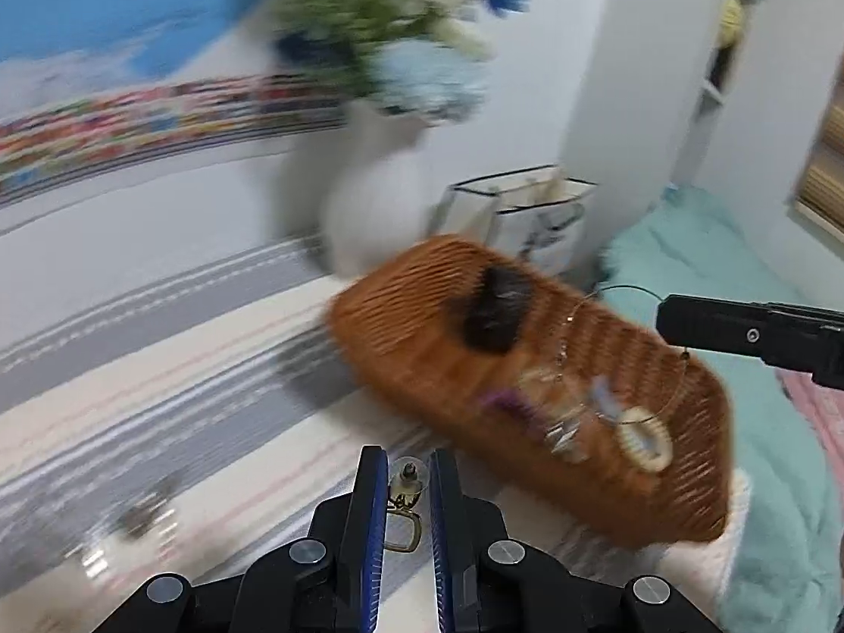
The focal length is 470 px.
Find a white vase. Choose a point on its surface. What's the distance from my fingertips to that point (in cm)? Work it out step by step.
Where the fingertips would meet: at (411, 458), depth ≈ 13.1 cm
White vase: at (373, 214), depth ≈ 38.5 cm
Ahead = object depth − fingertip depth = 38.5 − 13.1 = 25.4 cm
Right of the fingertips ≈ -3.3 cm
Down from the fingertips ≈ -13.8 cm
Straight-line distance = √(ahead² + right² + down²) = √(25.4² + (-3.3)² + (-13.8)²) = 29.1 cm
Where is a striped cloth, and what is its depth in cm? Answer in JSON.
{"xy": [214, 381], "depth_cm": 31.5}
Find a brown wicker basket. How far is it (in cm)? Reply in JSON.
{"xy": [394, 323], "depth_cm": 36.3}
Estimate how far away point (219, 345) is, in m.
0.341
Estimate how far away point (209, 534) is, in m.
0.230
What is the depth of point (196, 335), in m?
0.340
